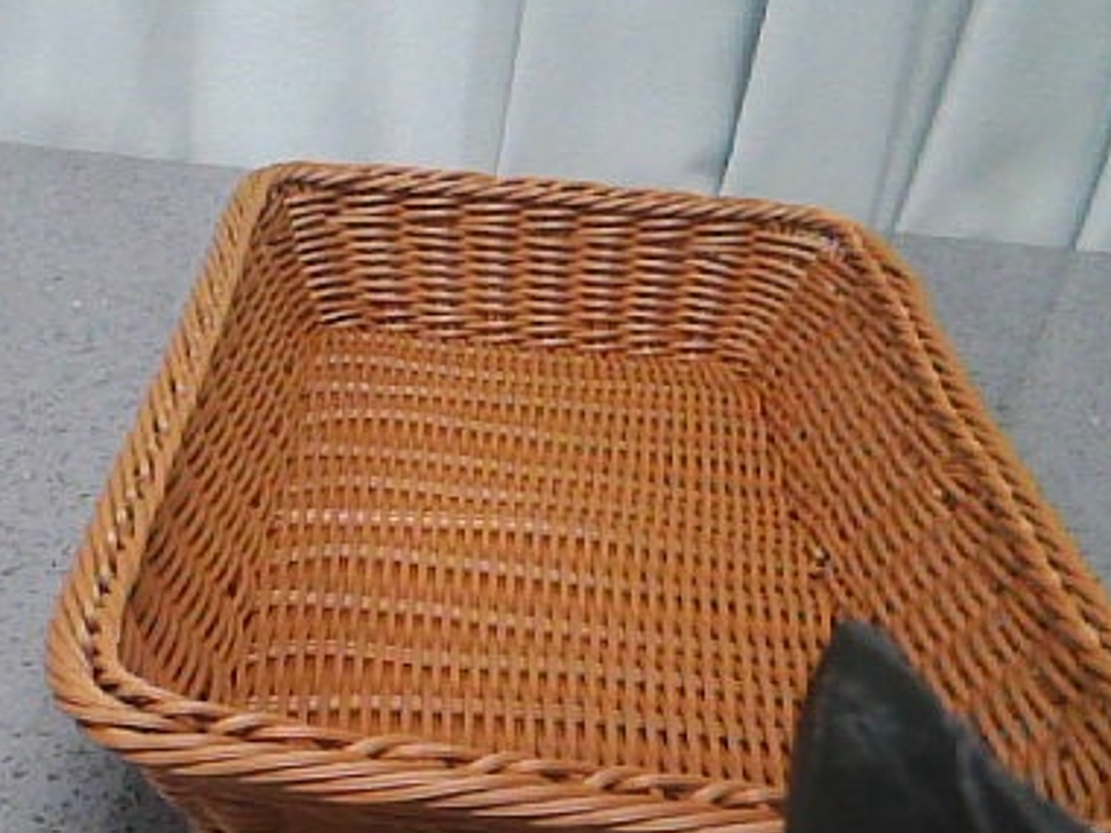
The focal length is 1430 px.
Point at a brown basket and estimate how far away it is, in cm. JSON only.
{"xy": [513, 480], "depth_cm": 47.6}
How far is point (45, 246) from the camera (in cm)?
63.5
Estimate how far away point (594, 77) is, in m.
0.708
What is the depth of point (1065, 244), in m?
0.754
